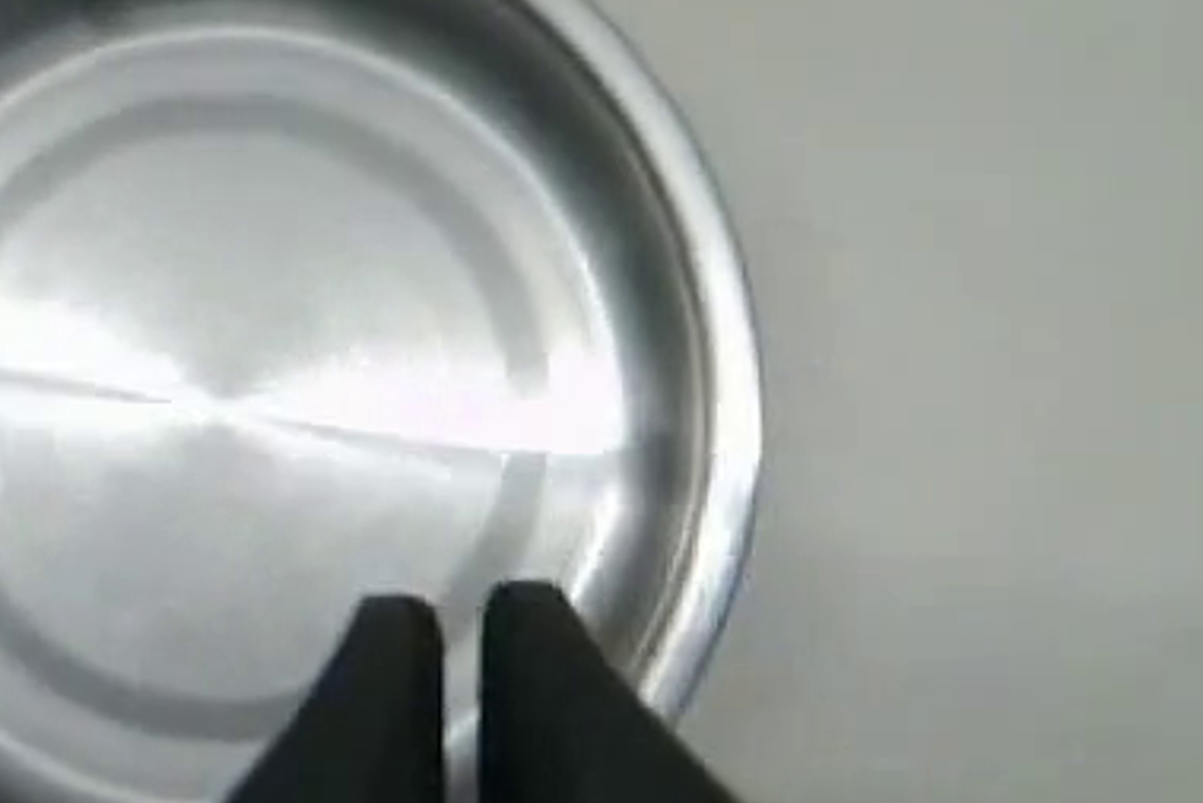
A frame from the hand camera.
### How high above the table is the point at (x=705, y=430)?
1.4 inches.

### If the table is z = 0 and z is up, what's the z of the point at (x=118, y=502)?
0.0 inches.

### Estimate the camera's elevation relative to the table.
10.9 inches.

